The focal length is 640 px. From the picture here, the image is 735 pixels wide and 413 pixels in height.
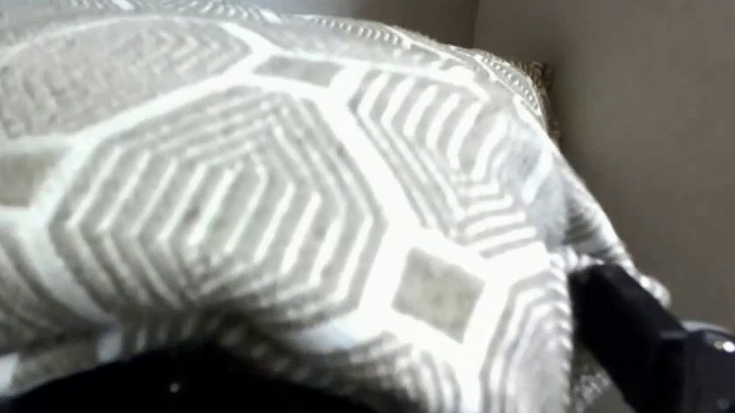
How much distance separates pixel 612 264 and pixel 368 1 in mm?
530

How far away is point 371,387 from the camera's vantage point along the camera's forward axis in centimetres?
8.5

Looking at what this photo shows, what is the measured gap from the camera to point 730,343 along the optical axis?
12.4 cm

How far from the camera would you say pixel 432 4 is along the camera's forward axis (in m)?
0.650

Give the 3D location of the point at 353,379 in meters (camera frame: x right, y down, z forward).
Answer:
(-0.002, 0.023, 0.085)

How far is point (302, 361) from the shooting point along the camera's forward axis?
0.085 metres

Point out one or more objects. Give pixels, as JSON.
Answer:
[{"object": "patterned pillow", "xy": [223, 193]}]

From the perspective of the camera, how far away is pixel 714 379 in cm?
10.6

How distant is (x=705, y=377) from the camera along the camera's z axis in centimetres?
10.5

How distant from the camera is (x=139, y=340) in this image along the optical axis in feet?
0.283

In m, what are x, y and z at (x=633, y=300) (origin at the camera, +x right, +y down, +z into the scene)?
(0.057, 0.020, 0.141)

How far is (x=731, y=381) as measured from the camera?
10.6 cm
